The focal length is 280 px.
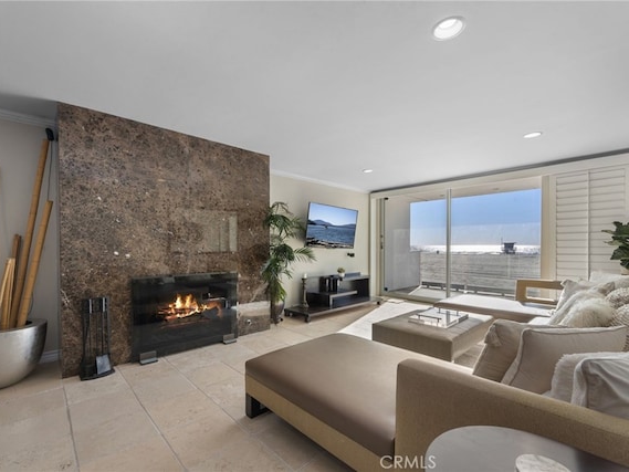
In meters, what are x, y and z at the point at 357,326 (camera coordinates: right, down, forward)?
(0.61, 1.29, 4.03)

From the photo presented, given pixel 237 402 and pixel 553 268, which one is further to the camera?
pixel 553 268

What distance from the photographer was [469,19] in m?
1.52

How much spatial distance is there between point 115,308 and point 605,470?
3.31 m

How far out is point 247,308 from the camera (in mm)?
3649

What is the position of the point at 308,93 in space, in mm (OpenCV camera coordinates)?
(-48, -1143, 2265)

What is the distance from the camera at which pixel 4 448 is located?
1.61 meters

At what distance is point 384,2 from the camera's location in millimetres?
1425

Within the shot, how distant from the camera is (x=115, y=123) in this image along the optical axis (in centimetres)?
269

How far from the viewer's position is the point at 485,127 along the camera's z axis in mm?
2955

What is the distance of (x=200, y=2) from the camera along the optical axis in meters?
1.43

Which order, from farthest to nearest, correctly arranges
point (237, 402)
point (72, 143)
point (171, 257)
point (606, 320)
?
point (171, 257) > point (72, 143) > point (237, 402) > point (606, 320)

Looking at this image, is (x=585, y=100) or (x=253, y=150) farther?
(x=253, y=150)

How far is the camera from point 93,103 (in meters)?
2.43

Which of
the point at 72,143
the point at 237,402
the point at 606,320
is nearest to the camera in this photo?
the point at 606,320

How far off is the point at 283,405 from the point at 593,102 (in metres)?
3.41

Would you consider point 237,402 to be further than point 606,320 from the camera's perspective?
Yes

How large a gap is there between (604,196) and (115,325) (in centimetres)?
606

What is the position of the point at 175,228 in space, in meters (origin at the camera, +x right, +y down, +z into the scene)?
(-1.53, -0.08, 3.08)

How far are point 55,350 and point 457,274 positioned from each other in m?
6.00

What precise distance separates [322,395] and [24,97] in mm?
3259

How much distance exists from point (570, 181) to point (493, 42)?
11.5 ft

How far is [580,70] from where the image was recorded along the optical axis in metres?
1.98
